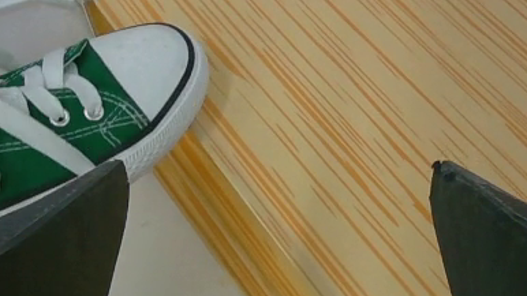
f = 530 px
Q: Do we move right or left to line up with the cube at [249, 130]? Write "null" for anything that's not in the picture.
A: null
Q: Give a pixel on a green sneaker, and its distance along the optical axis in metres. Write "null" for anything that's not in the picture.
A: [11, 135], 0.249 metres
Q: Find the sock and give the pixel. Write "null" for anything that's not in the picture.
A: null
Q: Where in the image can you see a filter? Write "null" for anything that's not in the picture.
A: null
